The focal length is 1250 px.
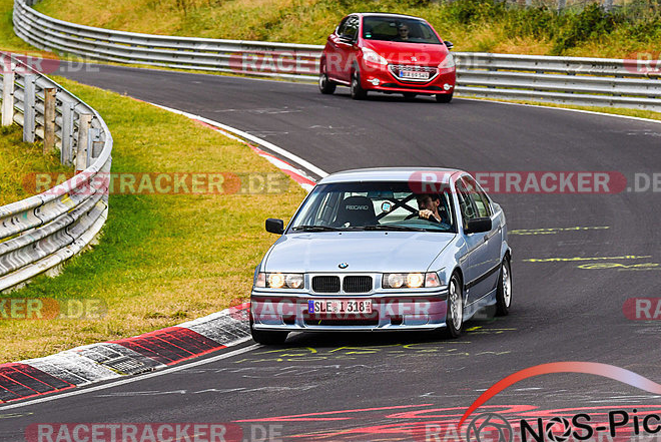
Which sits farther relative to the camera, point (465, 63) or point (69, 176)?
point (465, 63)

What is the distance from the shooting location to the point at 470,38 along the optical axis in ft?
112

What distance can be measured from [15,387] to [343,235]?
3.11 meters

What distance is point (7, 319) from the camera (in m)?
11.2

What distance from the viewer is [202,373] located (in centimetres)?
892

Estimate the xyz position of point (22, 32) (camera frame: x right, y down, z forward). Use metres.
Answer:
(-11.27, -6.89, 45.83)

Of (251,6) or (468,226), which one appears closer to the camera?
(468,226)

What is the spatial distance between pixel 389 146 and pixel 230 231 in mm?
5344

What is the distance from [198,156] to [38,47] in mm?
24880

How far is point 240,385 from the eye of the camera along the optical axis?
27.3 feet

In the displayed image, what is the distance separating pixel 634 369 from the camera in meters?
8.29

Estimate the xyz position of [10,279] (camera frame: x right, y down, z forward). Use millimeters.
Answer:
(-3025, 549, 11869)

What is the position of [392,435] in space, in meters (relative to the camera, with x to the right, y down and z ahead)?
(0.33, 1.14, 6.65)

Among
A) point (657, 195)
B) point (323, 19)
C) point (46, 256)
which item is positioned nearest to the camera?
point (46, 256)

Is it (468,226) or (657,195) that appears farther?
(657,195)

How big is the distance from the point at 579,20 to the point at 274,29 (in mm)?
11954

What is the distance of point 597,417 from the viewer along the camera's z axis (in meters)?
6.79

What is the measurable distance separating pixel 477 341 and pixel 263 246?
5431 millimetres

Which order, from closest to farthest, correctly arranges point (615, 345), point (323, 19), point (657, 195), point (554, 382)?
point (554, 382)
point (615, 345)
point (657, 195)
point (323, 19)

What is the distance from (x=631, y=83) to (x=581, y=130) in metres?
4.30

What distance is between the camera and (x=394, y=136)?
845 inches

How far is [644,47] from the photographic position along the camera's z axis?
1170 inches

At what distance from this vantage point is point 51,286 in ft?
41.4
